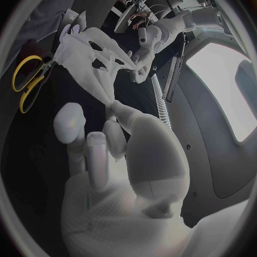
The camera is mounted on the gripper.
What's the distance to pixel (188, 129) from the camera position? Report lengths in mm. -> Approx. 1194 millimetres
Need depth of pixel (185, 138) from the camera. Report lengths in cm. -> Approx. 121.8 centimetres
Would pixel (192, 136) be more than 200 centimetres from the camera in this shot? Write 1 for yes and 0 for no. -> 0
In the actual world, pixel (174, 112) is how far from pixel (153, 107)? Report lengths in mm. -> Approx. 542 millimetres
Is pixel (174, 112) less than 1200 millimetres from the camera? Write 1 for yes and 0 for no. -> 0
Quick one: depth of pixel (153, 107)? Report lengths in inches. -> Approx. 74.0 inches
